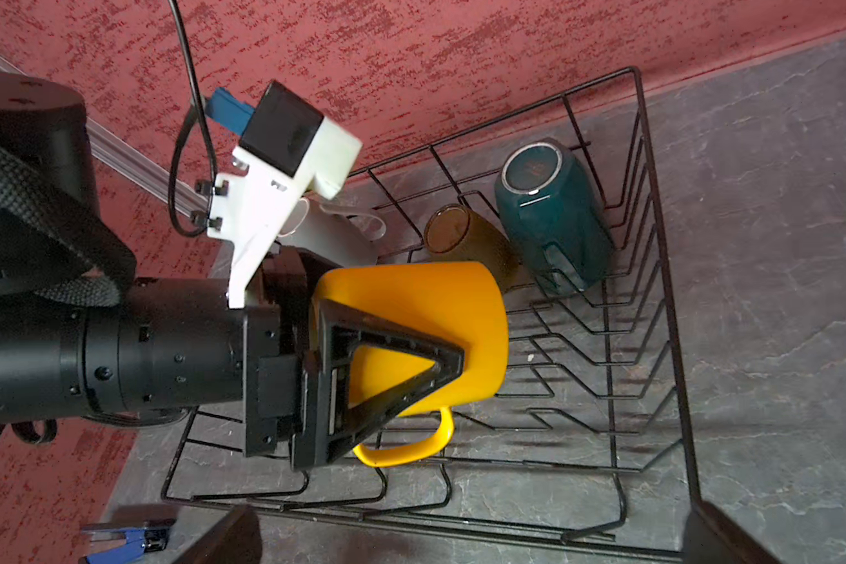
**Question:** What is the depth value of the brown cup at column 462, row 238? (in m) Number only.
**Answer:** 0.377

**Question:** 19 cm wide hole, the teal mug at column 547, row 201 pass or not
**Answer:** yes

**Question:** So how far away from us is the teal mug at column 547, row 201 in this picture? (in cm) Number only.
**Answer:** 30.9

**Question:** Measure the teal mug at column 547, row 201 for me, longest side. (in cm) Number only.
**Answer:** 12.5

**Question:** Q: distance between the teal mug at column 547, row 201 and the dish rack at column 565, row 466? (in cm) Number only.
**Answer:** 20.0

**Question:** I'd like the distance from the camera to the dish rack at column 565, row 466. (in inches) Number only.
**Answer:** 13.9

